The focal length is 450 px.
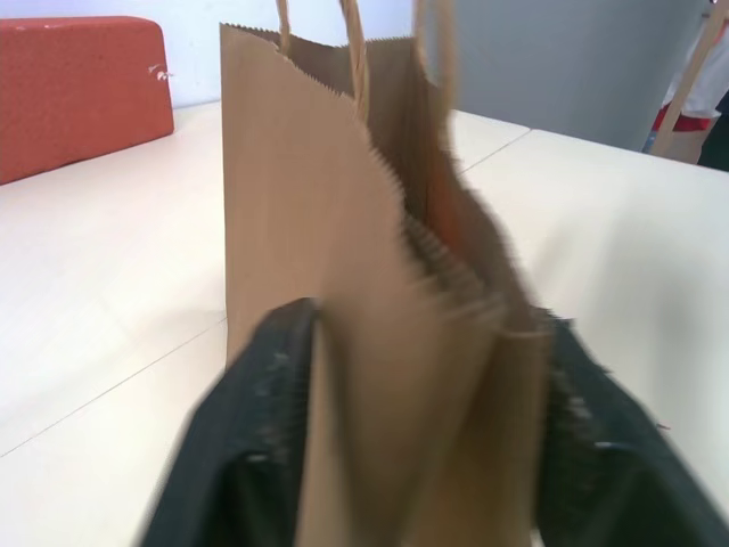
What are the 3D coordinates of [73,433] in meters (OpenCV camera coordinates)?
(-0.137, 0.074, 0.211)

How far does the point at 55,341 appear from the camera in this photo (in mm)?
262

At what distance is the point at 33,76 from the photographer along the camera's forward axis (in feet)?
1.38

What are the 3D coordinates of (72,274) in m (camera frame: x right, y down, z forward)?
(-0.208, -0.001, 0.319)

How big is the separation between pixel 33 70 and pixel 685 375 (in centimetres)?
57.7

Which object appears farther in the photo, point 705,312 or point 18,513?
point 705,312

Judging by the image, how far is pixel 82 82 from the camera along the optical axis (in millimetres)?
459

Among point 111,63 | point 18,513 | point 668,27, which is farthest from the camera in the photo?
point 668,27

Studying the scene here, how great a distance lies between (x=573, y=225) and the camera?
1.404 ft

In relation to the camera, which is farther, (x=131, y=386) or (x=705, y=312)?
(x=705, y=312)

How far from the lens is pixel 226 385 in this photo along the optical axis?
6.9 centimetres

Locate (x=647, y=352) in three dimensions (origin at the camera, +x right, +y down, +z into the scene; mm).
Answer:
(175, 48, 280)

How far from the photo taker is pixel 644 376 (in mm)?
263

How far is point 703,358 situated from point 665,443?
274 mm

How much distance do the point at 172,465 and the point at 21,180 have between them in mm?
504

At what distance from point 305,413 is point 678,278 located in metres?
0.38

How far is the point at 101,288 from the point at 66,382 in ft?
0.29

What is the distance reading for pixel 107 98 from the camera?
19.17 inches

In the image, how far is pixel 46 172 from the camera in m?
0.46

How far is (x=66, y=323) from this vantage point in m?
0.28

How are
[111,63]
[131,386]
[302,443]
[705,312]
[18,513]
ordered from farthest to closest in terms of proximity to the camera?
[111,63] > [705,312] > [131,386] > [18,513] > [302,443]

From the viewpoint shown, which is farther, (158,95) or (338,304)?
(158,95)

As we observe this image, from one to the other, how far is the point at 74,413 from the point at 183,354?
59 millimetres
